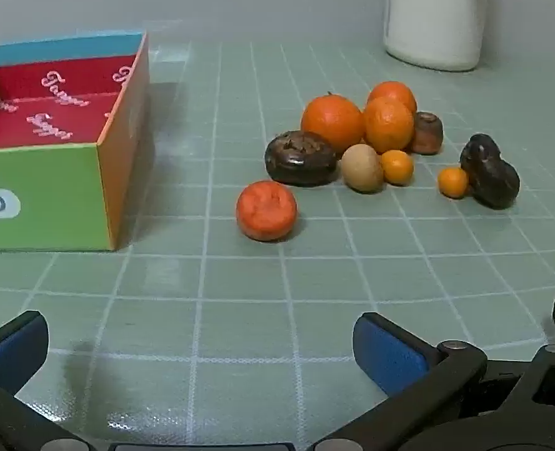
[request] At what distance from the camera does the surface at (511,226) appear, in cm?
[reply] roughly 25.3 cm
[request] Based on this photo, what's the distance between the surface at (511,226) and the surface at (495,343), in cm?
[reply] roughly 10.0 cm
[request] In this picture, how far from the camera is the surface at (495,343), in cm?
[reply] roughly 17.8 cm
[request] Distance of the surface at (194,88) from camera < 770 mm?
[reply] yep
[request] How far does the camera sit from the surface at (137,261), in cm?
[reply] roughly 21.0 cm
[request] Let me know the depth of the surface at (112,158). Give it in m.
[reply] roughly 0.213 m
